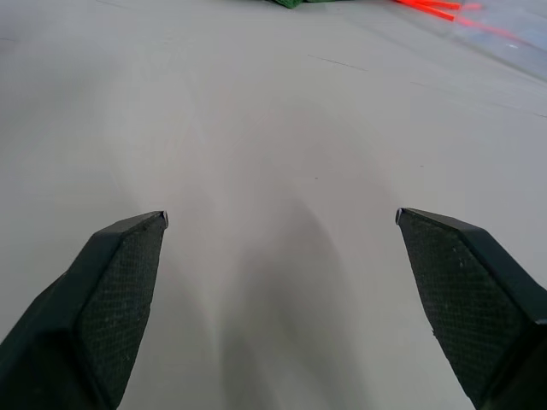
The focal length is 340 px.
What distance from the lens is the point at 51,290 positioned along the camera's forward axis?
60 millimetres

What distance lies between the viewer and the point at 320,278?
4.96 inches

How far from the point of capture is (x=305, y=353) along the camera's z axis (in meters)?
0.107

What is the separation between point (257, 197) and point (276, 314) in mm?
57

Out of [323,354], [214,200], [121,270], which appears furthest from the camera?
[214,200]

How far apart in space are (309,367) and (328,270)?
3.7cm

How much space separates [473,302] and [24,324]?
0.082 metres

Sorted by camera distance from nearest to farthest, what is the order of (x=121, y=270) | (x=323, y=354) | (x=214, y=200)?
(x=121, y=270)
(x=323, y=354)
(x=214, y=200)

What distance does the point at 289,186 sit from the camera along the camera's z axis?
161 mm

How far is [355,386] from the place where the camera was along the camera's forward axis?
0.338 feet

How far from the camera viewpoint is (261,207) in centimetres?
15.0

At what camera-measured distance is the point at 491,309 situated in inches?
2.43

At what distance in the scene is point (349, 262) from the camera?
0.132 metres

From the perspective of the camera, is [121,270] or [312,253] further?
[312,253]

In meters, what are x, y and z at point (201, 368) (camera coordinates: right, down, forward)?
(-0.020, 0.049, 0.099)

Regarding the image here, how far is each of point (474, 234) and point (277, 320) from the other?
0.067m

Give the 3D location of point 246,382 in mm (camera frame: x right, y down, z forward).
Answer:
(-6, 53, 99)

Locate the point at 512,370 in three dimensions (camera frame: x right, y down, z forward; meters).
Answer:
(0.043, 0.029, 0.058)

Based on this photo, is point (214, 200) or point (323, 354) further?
point (214, 200)

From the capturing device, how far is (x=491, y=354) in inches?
2.44

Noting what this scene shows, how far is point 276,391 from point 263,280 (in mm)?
37
